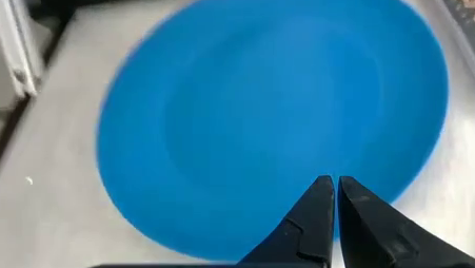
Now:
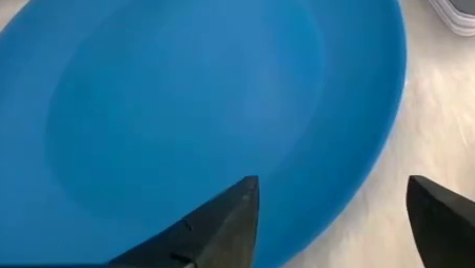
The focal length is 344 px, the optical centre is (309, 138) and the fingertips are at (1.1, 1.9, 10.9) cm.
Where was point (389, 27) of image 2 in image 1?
[435, 84]
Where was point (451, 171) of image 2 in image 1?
[468, 200]
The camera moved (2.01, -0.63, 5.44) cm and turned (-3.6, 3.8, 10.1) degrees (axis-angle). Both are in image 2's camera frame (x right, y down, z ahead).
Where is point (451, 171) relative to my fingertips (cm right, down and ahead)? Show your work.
In image 1: (468, 200)
Lens distortion: small
Without the rotation = (468, 200) rotated by (3.6, -3.8, -10.1) degrees = (446, 151)
Disparity in y = 151 - 171 = -20 px
Pixels from centre = 151 - 138 = 13 px
Depth = (focal length · move down - pixels from centre · move ahead) / disparity = (344 · (-0.63) - 13 · 5.44) / (-20) = (-216.72 - 70.72) / (-20) = -287.44 / (-20) = 14.4 cm
Right of the camera = (x - centre x) · depth / focal length = (451 - 309) · 14.4 / 344 = 5.9 cm
Down from the camera = (y - centre y) · depth / focal length = (171 - 138) · 14.4 / 344 = 1.4 cm
Offset = (right, down, depth) - fingertips = (5.9, 1.4, 14.4) - (1.1, 1.9, 10.9) = (4.8, -0.5, 3.5) cm
Between the fingers? no
